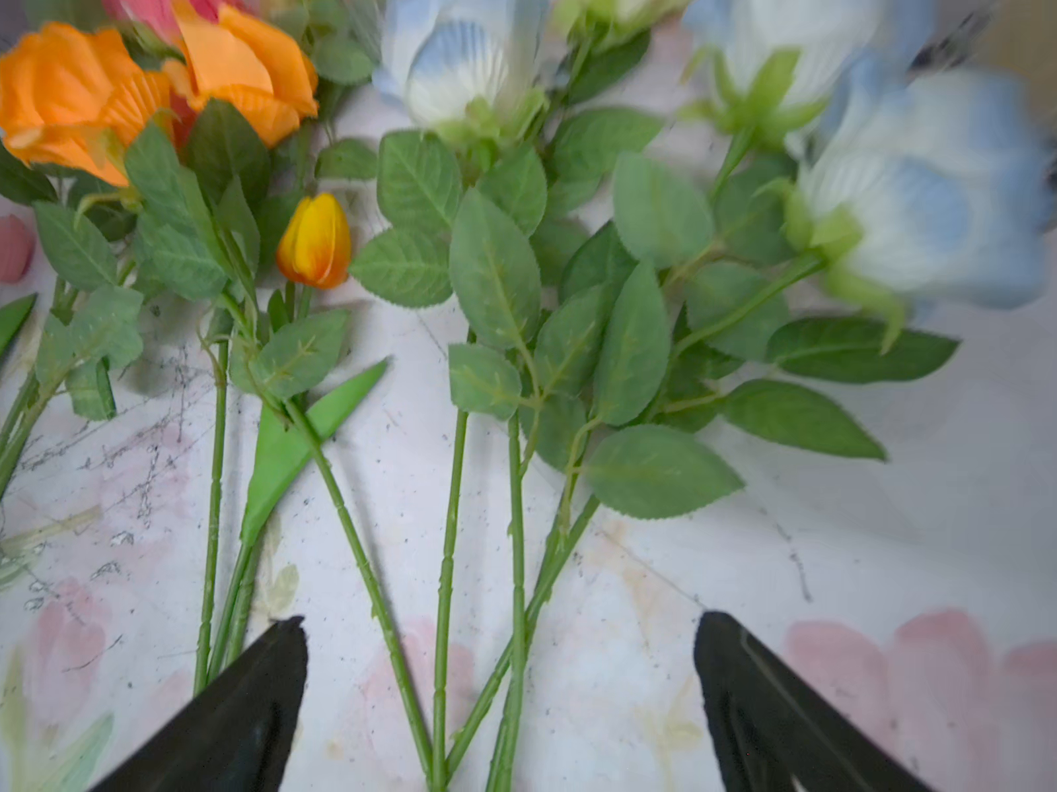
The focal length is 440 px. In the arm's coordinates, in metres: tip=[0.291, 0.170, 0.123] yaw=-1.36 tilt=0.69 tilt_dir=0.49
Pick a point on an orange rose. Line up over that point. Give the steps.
Orange rose: pixel (77, 94)
Where the gripper would land: (548, 564)
Offset right in the image ≈ -0.198 m
Offset up in the image ≈ 0.185 m
Image right, in the arm's axes = (cos(yaw), sin(yaw)) = (cos(-1.36), sin(-1.36)) = (0.209, -0.978)
Image up, in the arm's axes = (-sin(yaw), cos(yaw)) = (0.978, 0.209)
Move = offset right × image right + offset up × image up = -0.198 × (0.209, -0.978) + 0.185 × (0.978, 0.209) = (0.140, 0.232) m
Goal = tip + move = (0.291, 0.170) + (0.140, 0.232) = (0.431, 0.402) m
Distance to move = √(0.140² + 0.232²) = 0.271 m
Lined up before the move (within 0.02 m)? 0.271 ≥ 0.02, so no
